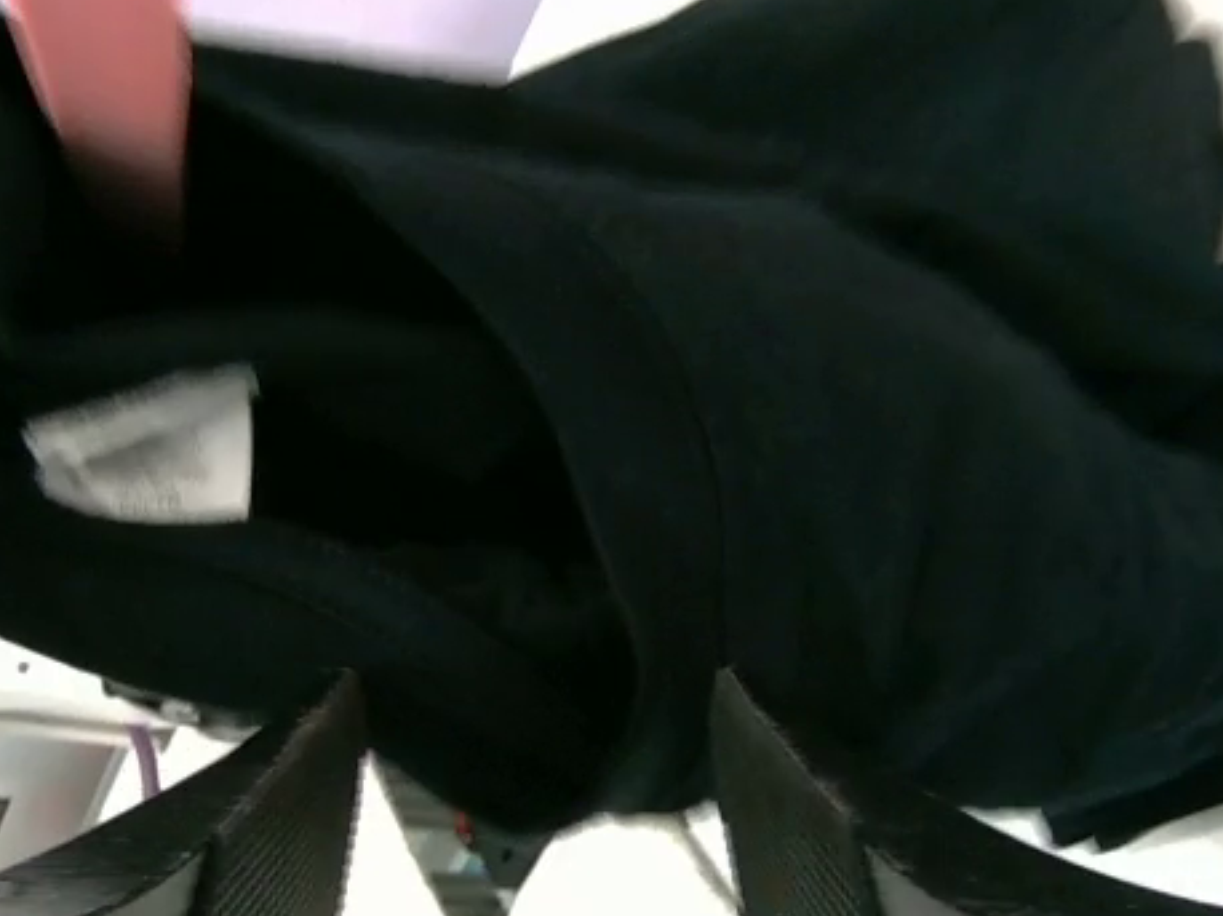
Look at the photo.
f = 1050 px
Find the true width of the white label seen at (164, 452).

17 millimeters

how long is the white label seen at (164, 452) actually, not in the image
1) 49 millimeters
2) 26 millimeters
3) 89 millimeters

2

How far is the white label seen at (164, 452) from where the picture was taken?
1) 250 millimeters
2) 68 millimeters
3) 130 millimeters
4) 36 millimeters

3

